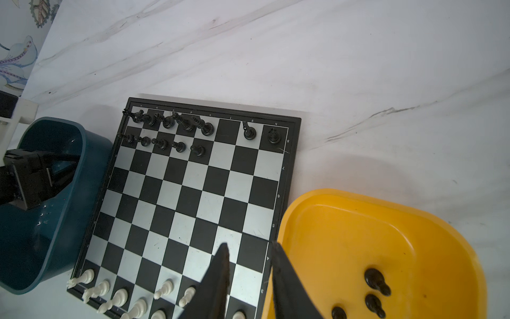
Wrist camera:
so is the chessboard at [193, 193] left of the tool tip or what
Yes

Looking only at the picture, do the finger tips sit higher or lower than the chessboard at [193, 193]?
Lower

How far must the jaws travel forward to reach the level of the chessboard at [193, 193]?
150 millimeters

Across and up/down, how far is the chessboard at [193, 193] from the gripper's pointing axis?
79 millimeters left, 85 millimeters down

